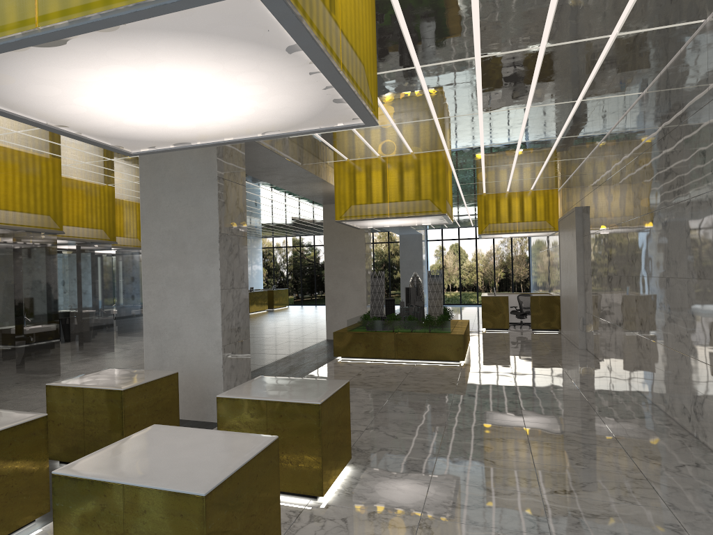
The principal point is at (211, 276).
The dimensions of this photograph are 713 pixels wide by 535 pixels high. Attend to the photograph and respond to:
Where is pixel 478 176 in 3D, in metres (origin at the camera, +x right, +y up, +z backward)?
(9.36, 3.51, -20.89)

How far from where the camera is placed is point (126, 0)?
345cm

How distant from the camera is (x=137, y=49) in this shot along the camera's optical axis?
159 inches

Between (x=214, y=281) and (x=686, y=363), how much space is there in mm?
7587

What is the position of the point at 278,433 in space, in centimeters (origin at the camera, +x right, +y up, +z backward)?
(76, -181, -686)

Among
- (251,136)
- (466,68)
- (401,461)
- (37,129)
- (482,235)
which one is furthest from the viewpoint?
(482,235)

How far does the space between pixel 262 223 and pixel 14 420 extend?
32.0 metres

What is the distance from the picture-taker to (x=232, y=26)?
372cm

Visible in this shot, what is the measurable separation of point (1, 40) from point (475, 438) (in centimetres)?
860

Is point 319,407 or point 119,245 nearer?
point 319,407

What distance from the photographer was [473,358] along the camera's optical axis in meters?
17.6

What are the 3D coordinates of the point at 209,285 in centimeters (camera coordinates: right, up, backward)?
(-5, -16, -1061)

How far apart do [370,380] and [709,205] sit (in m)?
7.70

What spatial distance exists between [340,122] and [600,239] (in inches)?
535

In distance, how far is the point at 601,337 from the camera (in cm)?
1627

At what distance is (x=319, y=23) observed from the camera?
4.04 metres

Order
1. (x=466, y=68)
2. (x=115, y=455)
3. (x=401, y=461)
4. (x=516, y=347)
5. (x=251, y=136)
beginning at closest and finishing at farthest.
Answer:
1. (x=115, y=455)
2. (x=251, y=136)
3. (x=401, y=461)
4. (x=466, y=68)
5. (x=516, y=347)

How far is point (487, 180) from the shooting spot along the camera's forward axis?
862 inches

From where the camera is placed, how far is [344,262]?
76.6ft

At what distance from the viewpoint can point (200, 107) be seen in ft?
17.9

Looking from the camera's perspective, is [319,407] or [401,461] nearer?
[319,407]

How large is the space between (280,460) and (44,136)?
974 cm

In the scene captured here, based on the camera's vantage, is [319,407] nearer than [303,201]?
Yes
